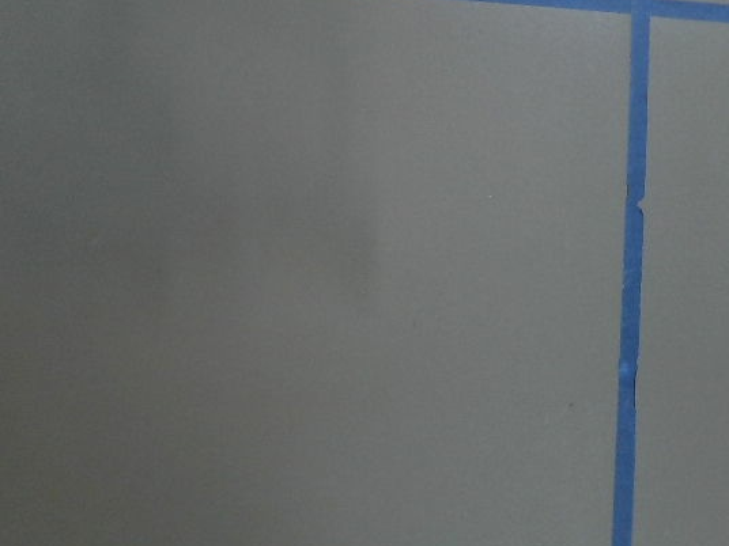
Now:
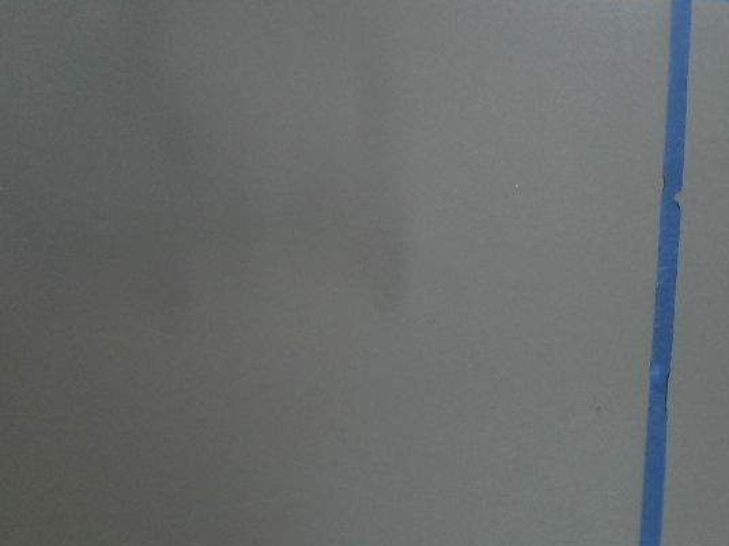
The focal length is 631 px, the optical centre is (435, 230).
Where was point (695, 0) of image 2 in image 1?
[653, 19]
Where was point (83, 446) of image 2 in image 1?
[79, 452]
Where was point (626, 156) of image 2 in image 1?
[592, 167]
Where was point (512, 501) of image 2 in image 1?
[491, 495]
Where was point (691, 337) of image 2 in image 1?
[656, 335]
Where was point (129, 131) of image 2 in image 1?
[120, 150]
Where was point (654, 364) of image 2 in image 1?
[623, 362]
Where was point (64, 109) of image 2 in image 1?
[57, 130]
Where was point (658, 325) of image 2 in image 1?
[626, 324]
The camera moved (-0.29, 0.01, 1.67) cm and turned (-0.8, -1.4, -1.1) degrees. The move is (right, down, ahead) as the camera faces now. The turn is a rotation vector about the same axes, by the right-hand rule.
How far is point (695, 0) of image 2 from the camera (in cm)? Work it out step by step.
Match in image 1: (653, 19)
Lens distortion: small
With the camera's turn undone = (653, 19) rotated by (0.8, 1.4, 1.1) degrees = (676, 12)
Shift in x = 676 − 695 = -19 px
Pixels from centre = 676 − 435 = 241 px
Depth = (focal length × move right − pixels from centre × move ahead) ÷ shift = (631 × (-0.29) − 241 × 1.67) ÷ (-19) = (-182.99 − 402.47) ÷ (-19) = -585.46 ÷ (-19) = 30.8 cm
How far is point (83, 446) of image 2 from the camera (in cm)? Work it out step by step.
Match in image 1: (79, 452)
Lens distortion: small
With the camera's turn undone = (79, 452) rotated by (0.8, 1.4, 1.1) degrees = (97, 433)
Shift in x = 97 − 83 = 14 px
Pixels from centre = 97 − 435 = -338 px
Depth = (focal length × move right − pixels from centre × move ahead) ÷ shift = (631 × (-0.29) − (-338) × 1.67) ÷ 14 = (-182.99 − (-564.46)) ÷ 14 = 381.47 ÷ 14 = 27.2 cm
